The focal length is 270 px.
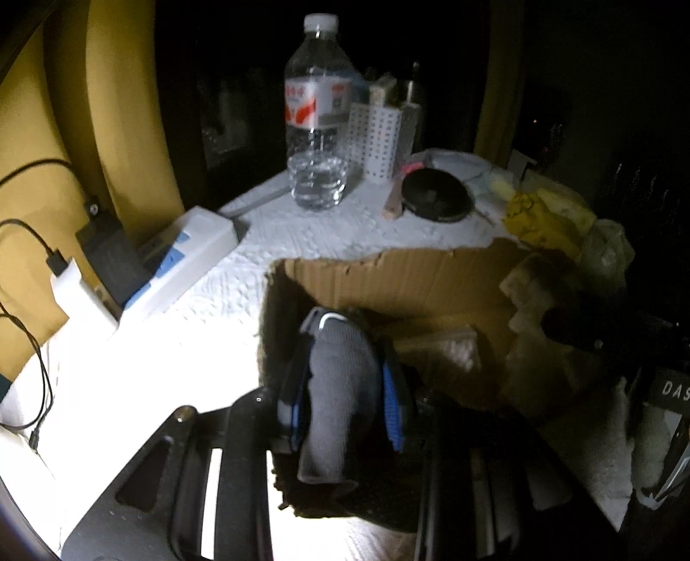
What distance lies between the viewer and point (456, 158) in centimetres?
38.2

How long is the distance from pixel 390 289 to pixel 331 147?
6.61 inches

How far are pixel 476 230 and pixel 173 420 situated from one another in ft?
1.128

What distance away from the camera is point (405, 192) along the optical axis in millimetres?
292

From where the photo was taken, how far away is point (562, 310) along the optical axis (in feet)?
0.350

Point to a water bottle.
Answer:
(317,125)

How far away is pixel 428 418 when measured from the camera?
70mm

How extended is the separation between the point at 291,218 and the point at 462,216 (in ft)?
0.703

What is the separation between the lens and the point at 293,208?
0.302 metres

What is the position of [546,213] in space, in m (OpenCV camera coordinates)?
(0.257, -0.082, 0.256)

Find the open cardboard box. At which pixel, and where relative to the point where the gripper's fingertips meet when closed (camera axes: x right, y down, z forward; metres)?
(410, 276), offset (0.044, -0.036, 0.040)

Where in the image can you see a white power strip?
(186, 255)

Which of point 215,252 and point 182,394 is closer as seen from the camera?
point 182,394

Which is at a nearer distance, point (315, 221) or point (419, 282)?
point (419, 282)

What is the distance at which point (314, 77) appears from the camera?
0.187 m

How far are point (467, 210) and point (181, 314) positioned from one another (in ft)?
1.178

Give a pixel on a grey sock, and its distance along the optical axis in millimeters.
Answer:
(341,389), 85 millimeters

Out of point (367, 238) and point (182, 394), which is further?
point (367, 238)

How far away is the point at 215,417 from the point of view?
0.070m

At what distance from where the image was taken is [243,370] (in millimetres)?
167

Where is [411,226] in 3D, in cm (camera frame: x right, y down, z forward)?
(7.8, -6.0, 29.6)
